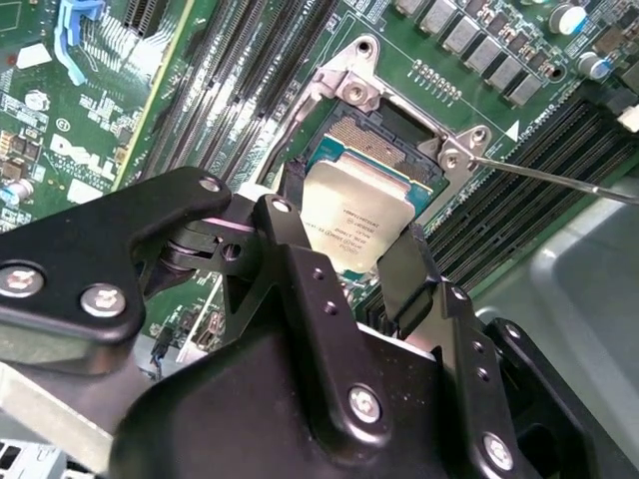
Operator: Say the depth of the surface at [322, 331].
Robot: ~7.2 centimeters
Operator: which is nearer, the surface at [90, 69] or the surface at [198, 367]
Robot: the surface at [198, 367]
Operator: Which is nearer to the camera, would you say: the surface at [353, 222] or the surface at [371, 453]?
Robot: the surface at [371, 453]
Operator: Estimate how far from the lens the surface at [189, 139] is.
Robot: ~15.3 centimeters
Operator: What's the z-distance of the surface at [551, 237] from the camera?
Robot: ~18.1 centimeters
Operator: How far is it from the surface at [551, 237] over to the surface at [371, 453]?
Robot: ~16.1 centimeters
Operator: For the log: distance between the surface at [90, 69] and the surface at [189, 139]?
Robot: ~4.2 centimeters
